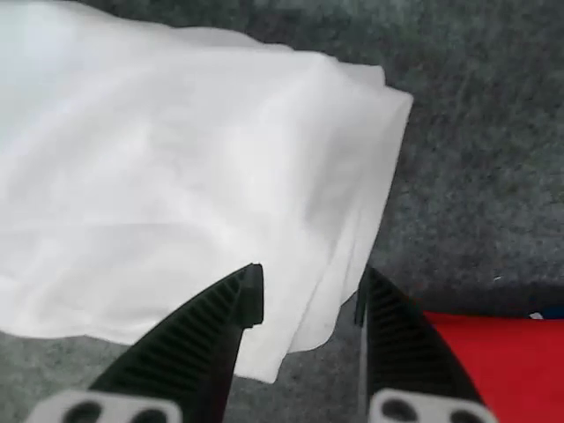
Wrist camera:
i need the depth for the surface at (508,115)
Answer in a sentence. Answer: In this image, the depth of the surface at (508,115) is roughly 0.175m.
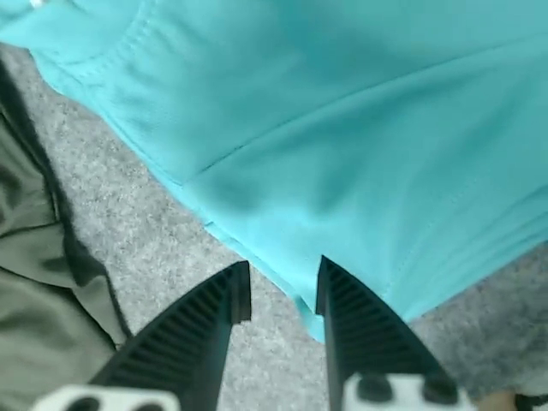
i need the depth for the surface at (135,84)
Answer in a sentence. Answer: In this image, the depth of the surface at (135,84) is roughly 0.147m.
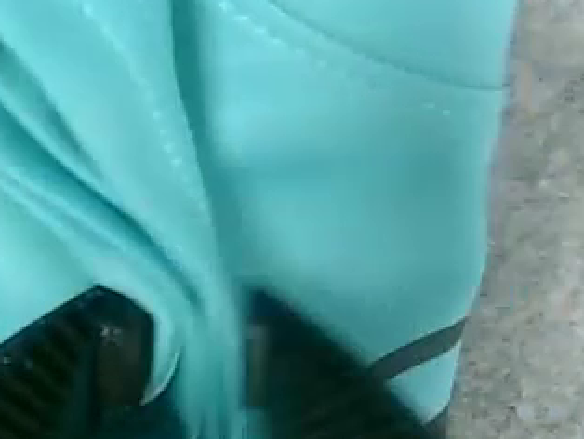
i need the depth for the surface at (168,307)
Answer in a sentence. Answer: In this image, the depth of the surface at (168,307) is roughly 0.125m.
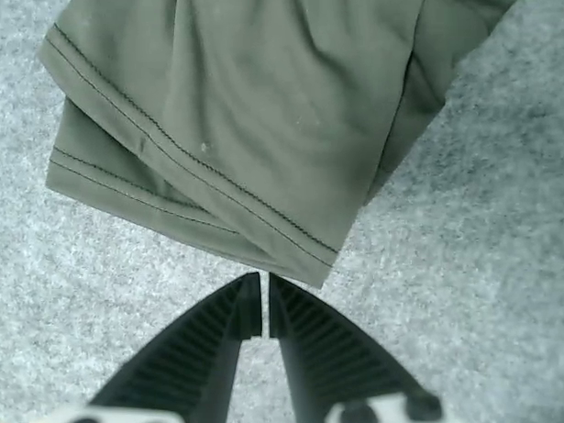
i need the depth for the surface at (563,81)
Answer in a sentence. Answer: In this image, the depth of the surface at (563,81) is roughly 0.166m.
